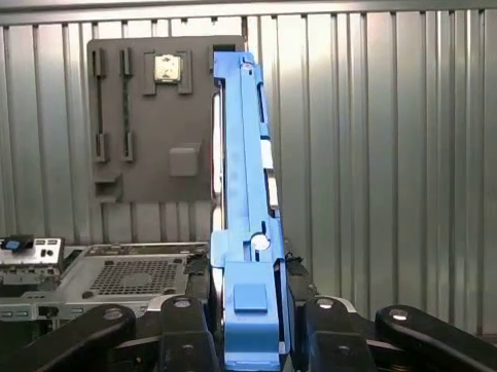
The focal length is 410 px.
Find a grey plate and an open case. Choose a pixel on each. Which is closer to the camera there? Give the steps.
Grey plate: at (163, 121), depth ≈ 54.1 cm
Open case: at (95, 291), depth ≈ 40.9 cm
Depths: 40.9 < 54.1
Answer: open case
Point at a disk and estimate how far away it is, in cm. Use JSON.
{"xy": [241, 147], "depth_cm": 17.8}
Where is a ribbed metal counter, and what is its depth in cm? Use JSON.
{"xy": [404, 137], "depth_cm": 55.1}
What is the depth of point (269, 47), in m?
0.544
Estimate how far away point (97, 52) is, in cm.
51.4
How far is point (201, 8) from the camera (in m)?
0.541
